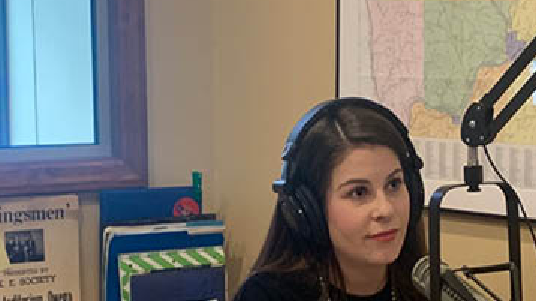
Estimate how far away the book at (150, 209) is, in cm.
286.9
